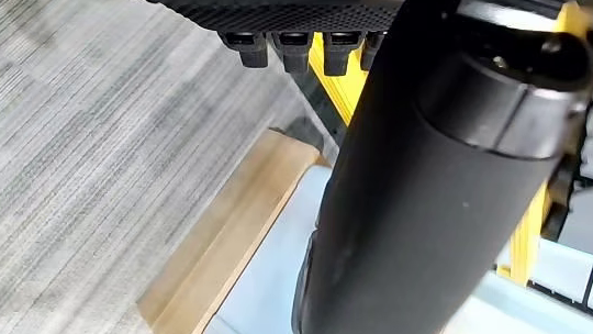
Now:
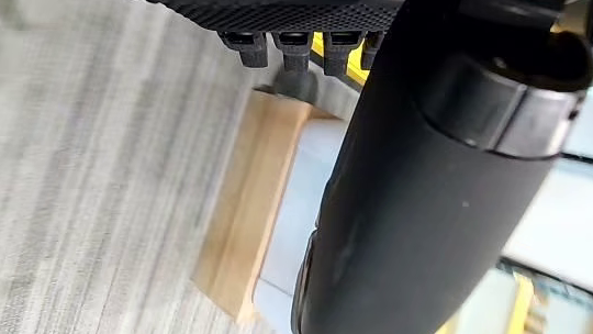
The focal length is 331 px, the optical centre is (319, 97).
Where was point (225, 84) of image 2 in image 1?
[246, 115]
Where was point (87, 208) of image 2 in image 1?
[85, 176]
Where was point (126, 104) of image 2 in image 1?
[165, 94]
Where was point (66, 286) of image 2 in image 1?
[24, 251]
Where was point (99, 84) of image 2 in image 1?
[154, 67]
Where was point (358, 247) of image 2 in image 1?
on the gripper
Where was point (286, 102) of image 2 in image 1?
[296, 144]
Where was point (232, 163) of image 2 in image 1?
[224, 189]
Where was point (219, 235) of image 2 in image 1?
[185, 260]
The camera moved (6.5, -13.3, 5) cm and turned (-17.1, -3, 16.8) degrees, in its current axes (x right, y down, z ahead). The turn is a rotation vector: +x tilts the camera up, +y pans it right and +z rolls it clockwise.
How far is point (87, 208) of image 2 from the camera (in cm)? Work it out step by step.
Same point in image 1: (85, 176)
Lens distortion: small
Corrected for the turn = (85, 176) rotated by (17.1, 3, -16.8) degrees = (137, 132)
Disparity in y = 132 - 208 = -76 px
Pixels from centre = 132 - 97 = 35 px
Depth = (focal length * move down - pixels from centre * move ahead) / disparity = (331 * (-13.3) - 35 * 5) / (-76) = (-4402.3 - 175) / (-76) = -4577.3 / (-76) = 60.2 cm
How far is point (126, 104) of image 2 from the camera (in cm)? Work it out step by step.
Same point in image 1: (165, 94)
Lens distortion: small
Corrected for the turn = (165, 94) rotated by (17.1, 3, -16.8) degrees = (173, 38)
Disparity in y = 38 - 104 = -66 px
Pixels from centre = 38 - 97 = -59 px
Depth = (focal length * move down - pixels from centre * move ahead) / disparity = (331 * (-13.3) - (-59) * 5) / (-66) = (-4402.3 - (-295)) / (-66) = -4107.3 / (-66) = 62.2 cm
